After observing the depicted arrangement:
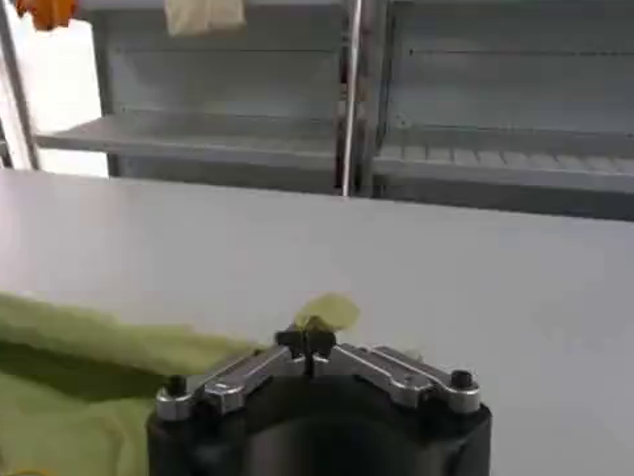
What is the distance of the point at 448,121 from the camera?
1329 millimetres

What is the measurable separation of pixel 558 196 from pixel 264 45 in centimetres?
99.3

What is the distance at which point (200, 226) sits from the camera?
0.507m

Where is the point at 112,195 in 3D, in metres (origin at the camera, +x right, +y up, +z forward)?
(-0.290, 0.060, 0.599)

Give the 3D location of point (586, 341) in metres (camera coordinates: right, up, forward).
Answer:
(0.203, -0.078, 0.336)

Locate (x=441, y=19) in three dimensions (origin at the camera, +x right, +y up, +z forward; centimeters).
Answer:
(34.3, 60.3, 122.8)

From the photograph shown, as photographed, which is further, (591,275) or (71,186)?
(71,186)

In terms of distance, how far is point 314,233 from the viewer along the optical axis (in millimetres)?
499

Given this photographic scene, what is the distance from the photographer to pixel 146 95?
1.502m

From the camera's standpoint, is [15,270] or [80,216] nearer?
[15,270]

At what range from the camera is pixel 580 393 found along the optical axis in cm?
28.6

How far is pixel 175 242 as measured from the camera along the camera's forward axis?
468mm

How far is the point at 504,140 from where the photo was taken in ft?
3.945

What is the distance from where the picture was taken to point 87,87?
1.766 metres

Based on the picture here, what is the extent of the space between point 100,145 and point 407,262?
105.7 centimetres

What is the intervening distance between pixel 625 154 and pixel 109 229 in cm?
116.4

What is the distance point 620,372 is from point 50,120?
225.8 centimetres

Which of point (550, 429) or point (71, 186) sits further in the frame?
point (71, 186)

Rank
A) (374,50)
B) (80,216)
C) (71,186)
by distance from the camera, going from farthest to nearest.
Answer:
1. (374,50)
2. (71,186)
3. (80,216)

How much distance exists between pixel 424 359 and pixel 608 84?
1.236 m

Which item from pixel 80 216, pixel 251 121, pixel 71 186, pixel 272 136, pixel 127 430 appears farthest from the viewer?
pixel 251 121

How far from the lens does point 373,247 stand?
18.53 inches

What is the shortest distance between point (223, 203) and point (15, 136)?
197.9 centimetres
